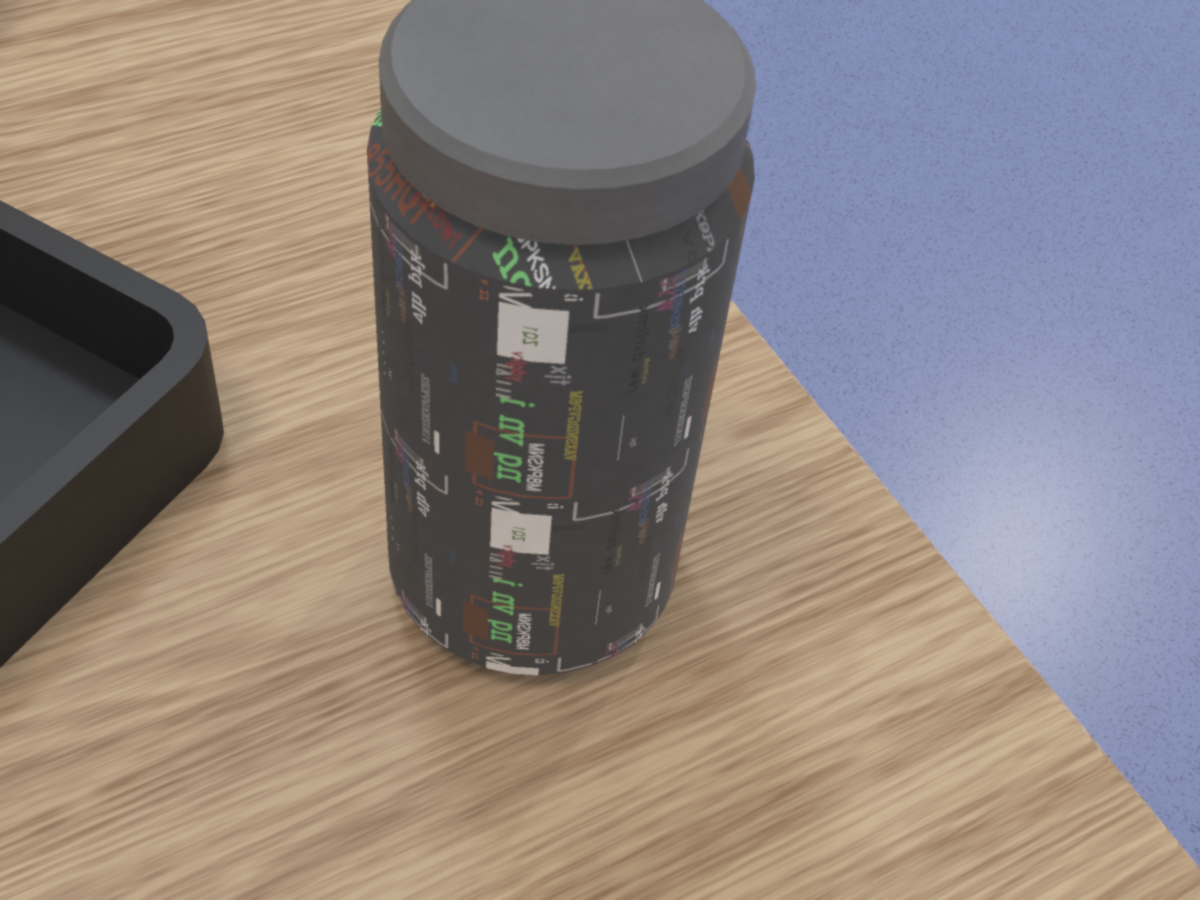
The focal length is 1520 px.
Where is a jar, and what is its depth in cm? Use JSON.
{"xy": [550, 309], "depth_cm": 23.9}
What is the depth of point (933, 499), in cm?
117.6
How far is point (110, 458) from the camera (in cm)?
32.2
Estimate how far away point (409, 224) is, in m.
0.241
